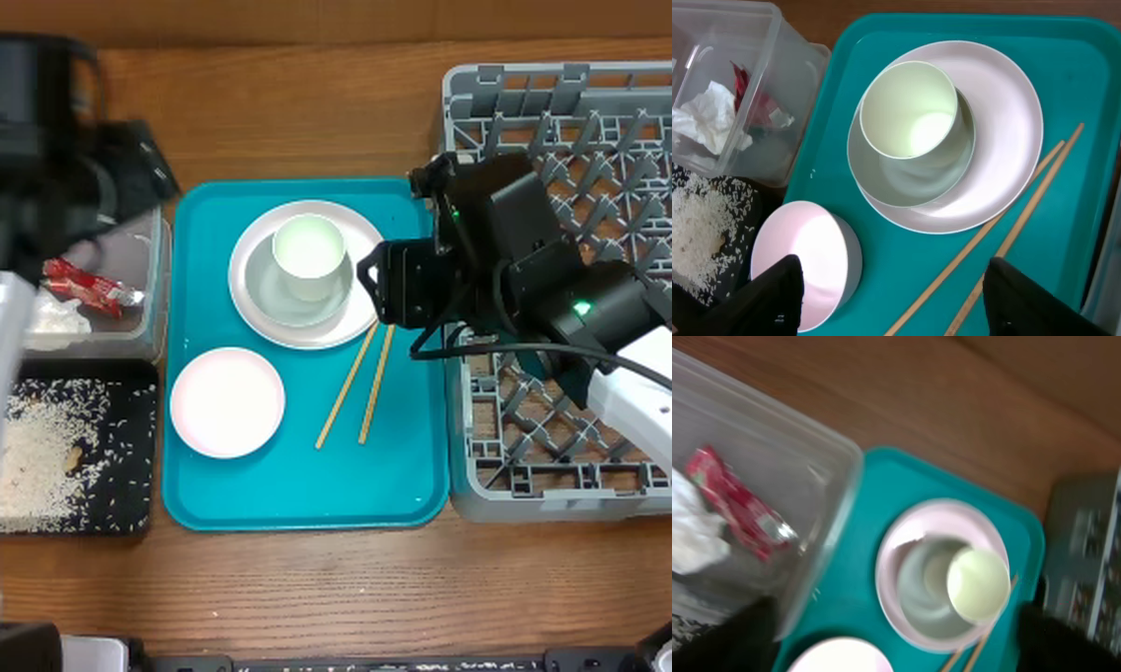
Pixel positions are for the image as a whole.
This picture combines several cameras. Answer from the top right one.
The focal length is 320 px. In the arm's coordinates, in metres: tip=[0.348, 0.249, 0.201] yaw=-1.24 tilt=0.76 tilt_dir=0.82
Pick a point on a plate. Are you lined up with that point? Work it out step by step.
Plate: pixel (1009, 129)
Spot straight below the gripper: (989, 247)
Offset right in the image ≈ 0.024 m
Offset up in the image ≈ 0.101 m
Image right, in the arm's axes = (cos(yaw), sin(yaw)) = (cos(-1.24), sin(-1.24)) = (0.325, -0.946)
Image up, in the arm's axes = (-sin(yaw), cos(yaw)) = (0.946, 0.325)
Move = offset right × image right + offset up × image up = 0.024 × (0.325, -0.946) + 0.101 × (0.946, 0.325) = (0.103, 0.010) m
New position = tip + move = (0.348, 0.249) + (0.103, 0.010) = (0.451, 0.259) m
Distance to move = √(0.103² + 0.010²) = 0.103 m
Lined up (within 0.02 m)? 0.103 ≥ 0.02, so no
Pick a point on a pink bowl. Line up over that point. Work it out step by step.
Pink bowl: pixel (811, 257)
Spot straight below the gripper: (989, 247)
Offset right in the image ≈ -0.183 m
Offset up in the image ≈ -0.015 m
Image right, in the arm's axes = (cos(yaw), sin(yaw)) = (cos(-1.24), sin(-1.24)) = (0.325, -0.946)
Image up, in the arm's axes = (-sin(yaw), cos(yaw)) = (0.946, 0.325)
Move = offset right × image right + offset up × image up = -0.183 × (0.325, -0.946) + (-0.015) × (0.946, 0.325) = (-0.074, 0.168) m
New position = tip + move = (0.348, 0.249) + (-0.074, 0.168) = (0.274, 0.417) m
Distance to move = √((-0.074)² + 0.168²) = 0.184 m
Lined up before the move (within 0.02 m)? 0.184 ≥ 0.02, so no
